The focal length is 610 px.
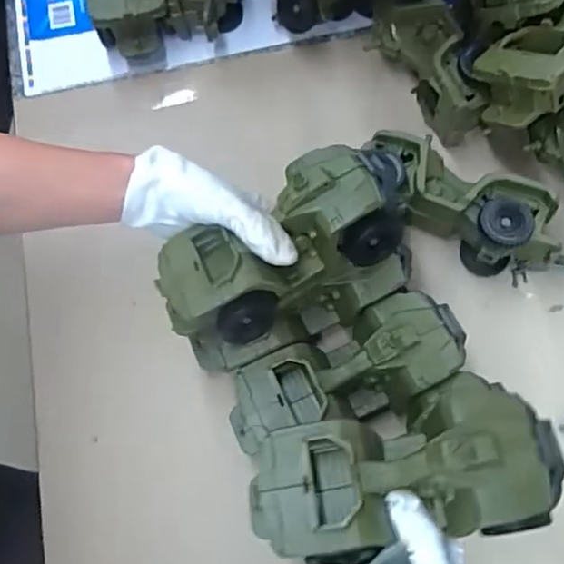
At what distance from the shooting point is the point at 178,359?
1.961 ft

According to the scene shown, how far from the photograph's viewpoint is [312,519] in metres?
0.367

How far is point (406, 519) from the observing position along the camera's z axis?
0.381m

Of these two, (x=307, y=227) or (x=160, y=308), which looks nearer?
(x=307, y=227)

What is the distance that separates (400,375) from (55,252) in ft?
1.112

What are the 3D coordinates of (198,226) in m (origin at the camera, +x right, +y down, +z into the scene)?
(-0.064, -0.043, 0.472)

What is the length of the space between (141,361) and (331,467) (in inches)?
10.29

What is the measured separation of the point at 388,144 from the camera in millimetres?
532

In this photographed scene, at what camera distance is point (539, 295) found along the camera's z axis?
55.7cm

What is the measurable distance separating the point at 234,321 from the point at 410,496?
172mm

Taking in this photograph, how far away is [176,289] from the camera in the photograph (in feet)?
1.462

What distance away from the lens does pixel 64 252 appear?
58.0cm

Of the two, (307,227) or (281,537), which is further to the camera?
(307,227)

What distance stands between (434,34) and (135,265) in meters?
0.366

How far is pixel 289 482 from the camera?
38.1 cm

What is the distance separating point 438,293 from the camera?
539 mm

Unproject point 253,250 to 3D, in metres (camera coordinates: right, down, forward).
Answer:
(-0.020, -0.022, 0.431)

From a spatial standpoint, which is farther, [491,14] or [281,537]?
[491,14]

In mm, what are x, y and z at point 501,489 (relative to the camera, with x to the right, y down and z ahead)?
(128, 121, 356)

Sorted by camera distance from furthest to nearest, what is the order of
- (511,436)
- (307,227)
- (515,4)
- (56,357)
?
1. (56,357)
2. (515,4)
3. (307,227)
4. (511,436)

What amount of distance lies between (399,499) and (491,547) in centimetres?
16.2

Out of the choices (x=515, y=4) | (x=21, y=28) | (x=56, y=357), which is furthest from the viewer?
(x=21, y=28)

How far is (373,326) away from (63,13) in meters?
0.498
